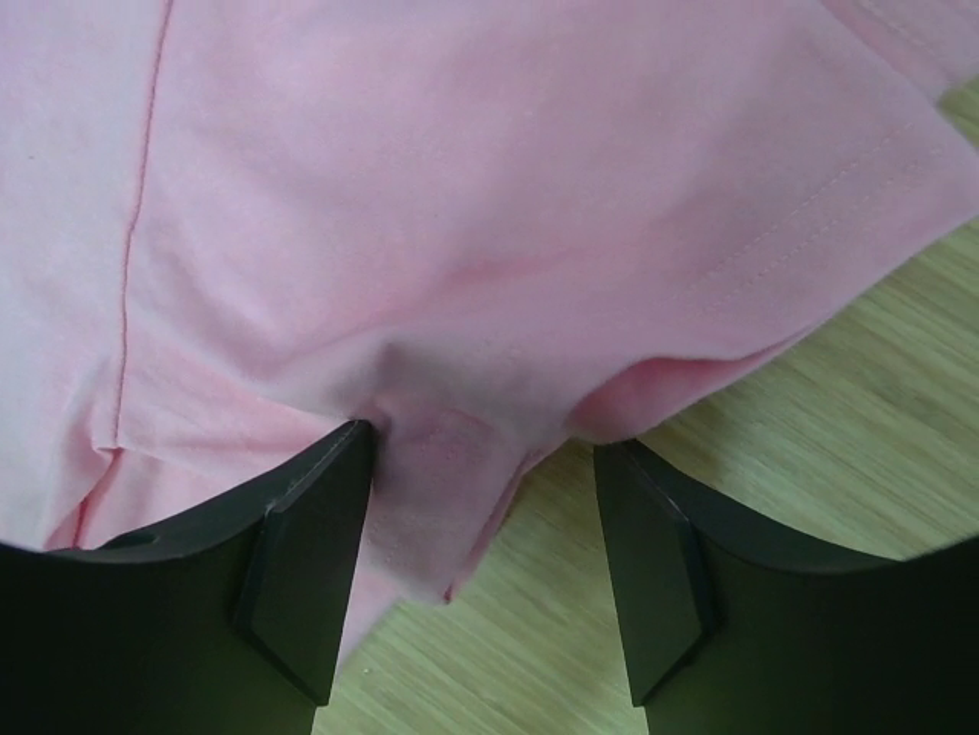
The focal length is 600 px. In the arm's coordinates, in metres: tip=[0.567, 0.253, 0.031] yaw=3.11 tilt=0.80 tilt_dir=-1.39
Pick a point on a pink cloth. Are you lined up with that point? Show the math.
Pink cloth: at (494, 228)
Spot straight below the gripper: (480, 439)
Gap right in the picture ≈ 0.003 m
Gap up in the picture ≈ 0.051 m
Picture right, in the arm's axes = (cos(yaw), sin(yaw)) = (cos(3.11), sin(3.11)) = (-1.000, 0.032)
Picture up, in the arm's axes = (-sin(yaw), cos(yaw)) = (-0.032, -1.000)
Move = gap right × picture right + gap up × picture up = 0.003 × (-1.000, 0.032) + 0.051 × (-0.032, -1.000) = (-0.005, -0.051) m
Target = tip + move = (0.567, 0.253) + (-0.005, -0.051) = (0.562, 0.202) m
Distance to move = √((-0.005)² + (-0.051)²) = 0.051 m
Lined up (within 0.02 m)? 0.051 ≥ 0.02, so no
